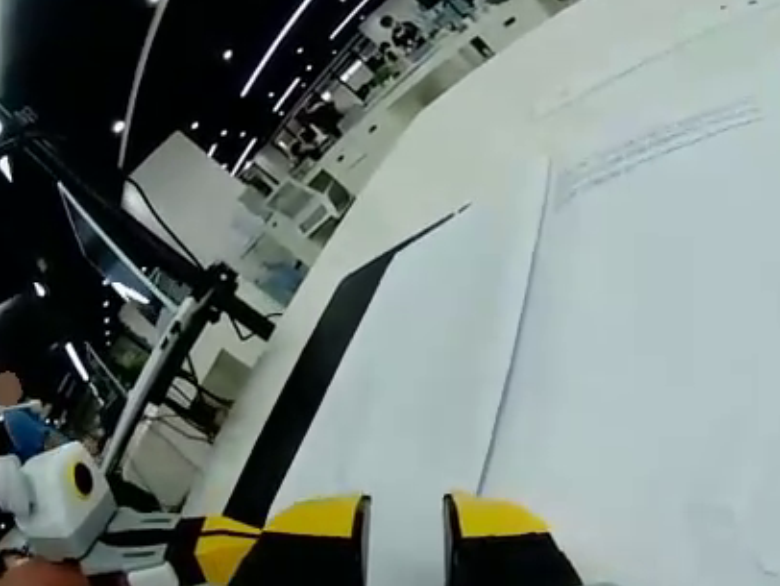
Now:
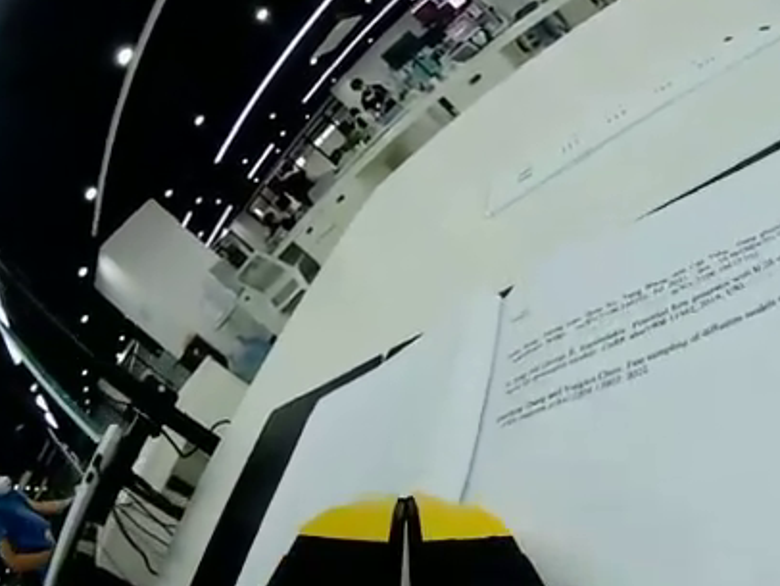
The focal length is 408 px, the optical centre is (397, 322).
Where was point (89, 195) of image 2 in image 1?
[117, 127]
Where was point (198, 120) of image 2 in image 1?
[226, 54]
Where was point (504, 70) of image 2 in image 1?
[538, 15]
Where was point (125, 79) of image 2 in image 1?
[155, 16]
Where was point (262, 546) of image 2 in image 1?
[350, 363]
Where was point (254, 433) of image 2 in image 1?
[318, 309]
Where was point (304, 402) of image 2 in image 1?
[378, 264]
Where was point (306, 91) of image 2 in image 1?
[334, 27]
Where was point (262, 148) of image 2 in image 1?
[288, 82]
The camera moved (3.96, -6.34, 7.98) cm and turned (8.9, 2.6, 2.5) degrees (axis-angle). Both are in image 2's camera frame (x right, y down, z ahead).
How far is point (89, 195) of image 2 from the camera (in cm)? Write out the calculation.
In image 1: (117, 127)
Lens distortion: too large to triangulate
Depth by eye ≈ 307.4 cm
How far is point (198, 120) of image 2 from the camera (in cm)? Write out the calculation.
In image 1: (226, 54)
Lens distortion: too large to triangulate
Depth by eye ≈ 396.9 cm
